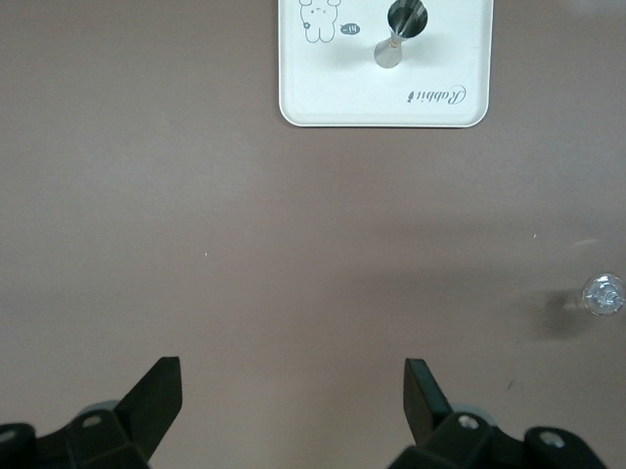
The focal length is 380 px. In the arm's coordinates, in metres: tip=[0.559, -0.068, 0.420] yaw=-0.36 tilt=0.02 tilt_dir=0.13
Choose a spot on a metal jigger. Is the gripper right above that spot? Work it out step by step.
Metal jigger: at (407, 17)
Going straight down, the gripper lands at: (306, 256)
Offset right in the picture ≈ 0.126 m
Offset up in the picture ≈ 0.295 m
Picture right, in the arm's axes = (cos(yaw), sin(yaw)) = (cos(-0.36), sin(-0.36)) = (0.936, -0.352)
Picture up, in the arm's axes = (-sin(yaw), cos(yaw)) = (0.352, 0.936)
Move = offset right × picture right + offset up × picture up = 0.126 × (0.936, -0.352) + 0.295 × (0.352, 0.936) = (0.222, 0.232) m
Target = tip + move = (0.559, -0.068) + (0.222, 0.232) = (0.781, 0.164) m
Length of the move = √(0.222² + 0.232²) = 0.321 m
Lined up (within 0.02 m)? 0.321 ≥ 0.02, so no
